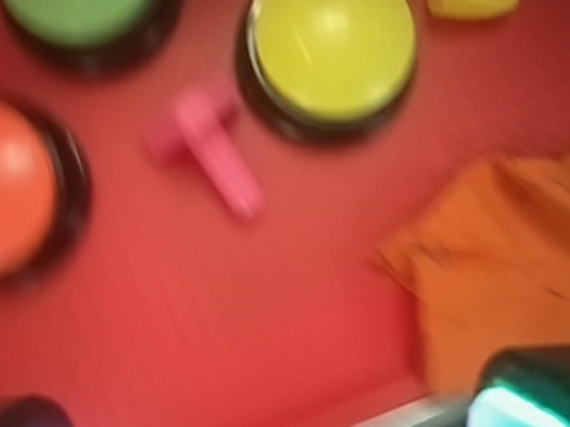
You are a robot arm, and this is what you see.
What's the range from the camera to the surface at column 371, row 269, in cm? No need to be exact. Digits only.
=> 26
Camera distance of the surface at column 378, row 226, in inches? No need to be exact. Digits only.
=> 10
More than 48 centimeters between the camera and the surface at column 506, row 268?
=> no
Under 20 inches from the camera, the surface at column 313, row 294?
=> yes
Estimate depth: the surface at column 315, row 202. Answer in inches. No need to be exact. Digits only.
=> 10
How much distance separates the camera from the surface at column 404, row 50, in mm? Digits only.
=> 230
